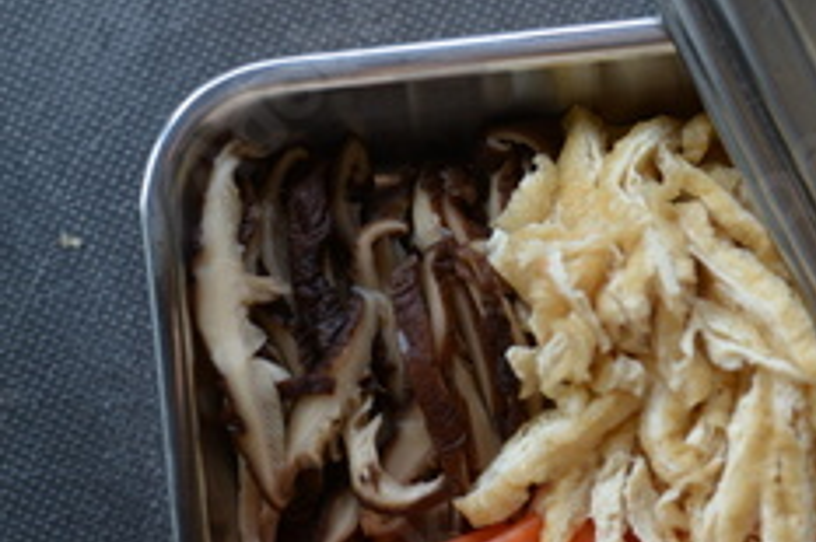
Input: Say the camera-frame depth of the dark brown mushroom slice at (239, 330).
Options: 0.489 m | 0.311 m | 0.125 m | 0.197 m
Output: 0.489 m
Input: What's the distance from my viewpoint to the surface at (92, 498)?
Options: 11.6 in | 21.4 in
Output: 21.4 in
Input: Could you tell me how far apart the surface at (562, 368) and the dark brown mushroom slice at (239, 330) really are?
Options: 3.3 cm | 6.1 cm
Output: 6.1 cm
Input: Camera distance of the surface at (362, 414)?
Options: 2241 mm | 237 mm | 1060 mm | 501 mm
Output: 501 mm
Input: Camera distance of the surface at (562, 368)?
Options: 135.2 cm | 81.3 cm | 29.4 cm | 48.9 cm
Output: 48.9 cm
